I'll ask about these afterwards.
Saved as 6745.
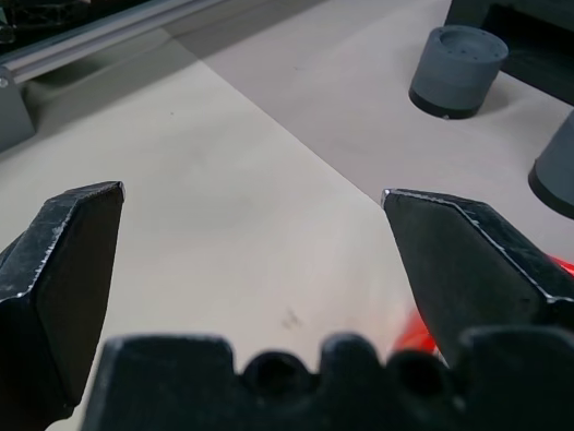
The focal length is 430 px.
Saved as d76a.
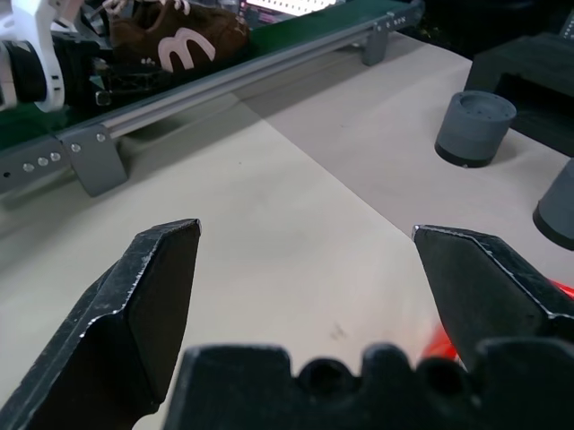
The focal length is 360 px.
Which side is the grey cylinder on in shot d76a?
right

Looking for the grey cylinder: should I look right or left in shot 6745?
right

